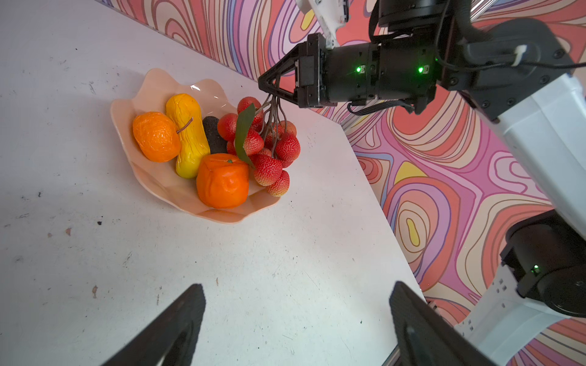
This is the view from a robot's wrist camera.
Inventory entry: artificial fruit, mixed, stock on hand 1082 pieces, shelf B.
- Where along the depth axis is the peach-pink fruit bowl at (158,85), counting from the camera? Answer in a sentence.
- The camera is separated from the peach-pink fruit bowl at (158,85) by 304 mm.
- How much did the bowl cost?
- The photo can't tell us what the bowl cost.
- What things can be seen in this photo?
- A bowl of fruit on a pale table, a robot arm with a gripper, a swirly patterned surface, and two dark blurry fingers at the bottom edge.
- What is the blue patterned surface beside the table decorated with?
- It's not blue; it's mostly pink and red, with swirls.
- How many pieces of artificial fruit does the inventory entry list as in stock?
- 1082 pieces
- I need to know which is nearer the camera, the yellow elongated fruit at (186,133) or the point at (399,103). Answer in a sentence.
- Measured from the camera, the closer of the yellow elongated fruit at (186,133) and the point at (399,103) is the point at (399,103).
